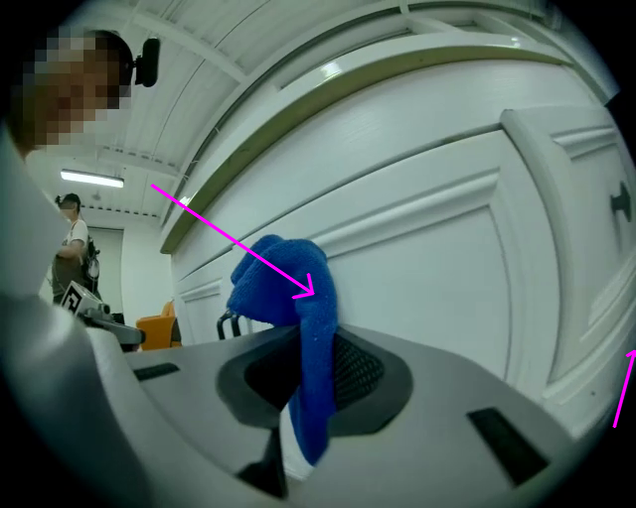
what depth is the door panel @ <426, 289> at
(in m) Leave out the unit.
0.085
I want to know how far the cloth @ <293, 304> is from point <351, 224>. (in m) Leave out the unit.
0.070
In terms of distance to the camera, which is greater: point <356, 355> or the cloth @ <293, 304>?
cloth @ <293, 304>
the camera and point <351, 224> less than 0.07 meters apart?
no
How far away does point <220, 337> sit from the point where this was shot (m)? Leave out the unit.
0.147
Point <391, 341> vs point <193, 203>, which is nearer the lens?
point <391, 341>
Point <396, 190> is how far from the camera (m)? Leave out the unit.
0.094
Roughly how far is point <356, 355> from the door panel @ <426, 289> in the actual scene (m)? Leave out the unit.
0.062
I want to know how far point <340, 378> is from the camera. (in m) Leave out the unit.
0.078
